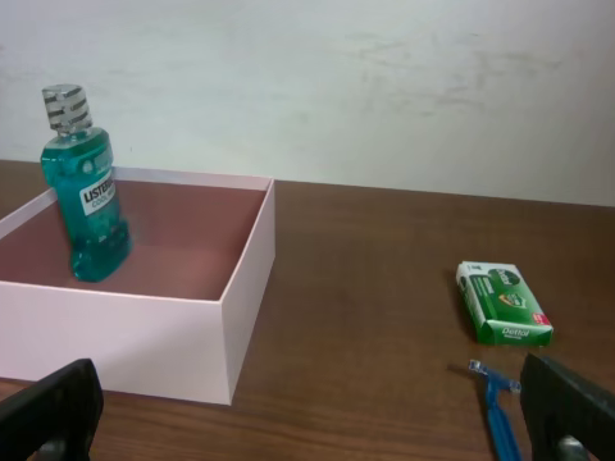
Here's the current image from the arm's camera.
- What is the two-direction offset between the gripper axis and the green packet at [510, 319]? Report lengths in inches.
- 6.6 inches to the right / 5.3 inches down
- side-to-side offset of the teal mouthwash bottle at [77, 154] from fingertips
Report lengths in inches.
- 7.3 inches to the left
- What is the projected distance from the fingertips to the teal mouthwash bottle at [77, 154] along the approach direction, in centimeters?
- approx. 26.2 centimeters
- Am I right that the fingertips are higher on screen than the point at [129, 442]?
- yep
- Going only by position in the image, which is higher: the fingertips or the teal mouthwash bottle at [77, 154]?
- the teal mouthwash bottle at [77, 154]
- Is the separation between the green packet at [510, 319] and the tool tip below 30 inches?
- yep
